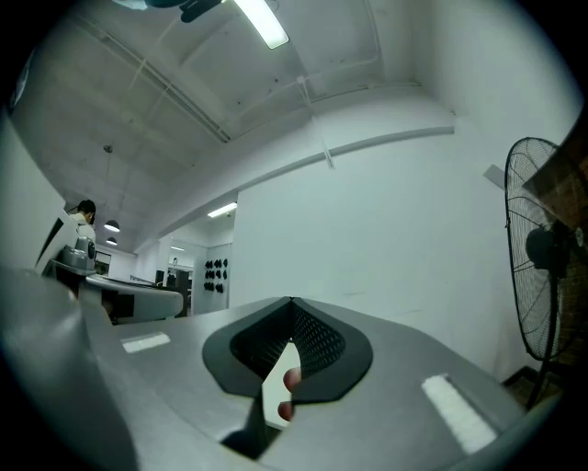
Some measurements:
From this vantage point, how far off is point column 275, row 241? 1.062 m.
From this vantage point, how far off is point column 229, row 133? 1.938 m.
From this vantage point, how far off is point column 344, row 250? 0.816 m.
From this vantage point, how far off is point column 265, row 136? 1.584 m.
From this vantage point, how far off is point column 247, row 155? 1.610 m.
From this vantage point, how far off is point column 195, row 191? 2.064 m.
